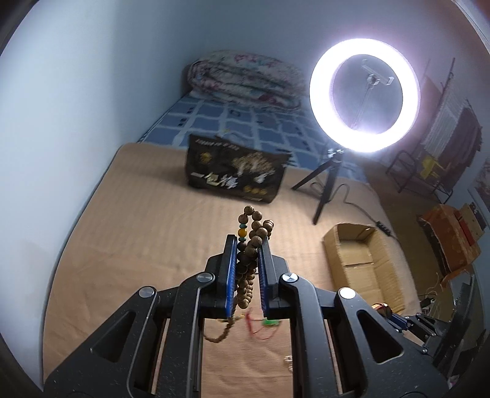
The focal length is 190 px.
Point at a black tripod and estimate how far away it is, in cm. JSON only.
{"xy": [334, 163], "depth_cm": 43.0}
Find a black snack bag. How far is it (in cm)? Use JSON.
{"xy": [225, 166], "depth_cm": 44.0}
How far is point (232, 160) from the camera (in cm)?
43.1
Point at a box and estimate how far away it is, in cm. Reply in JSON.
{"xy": [359, 261], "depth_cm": 40.5}
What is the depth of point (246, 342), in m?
0.247
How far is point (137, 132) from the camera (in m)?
0.591
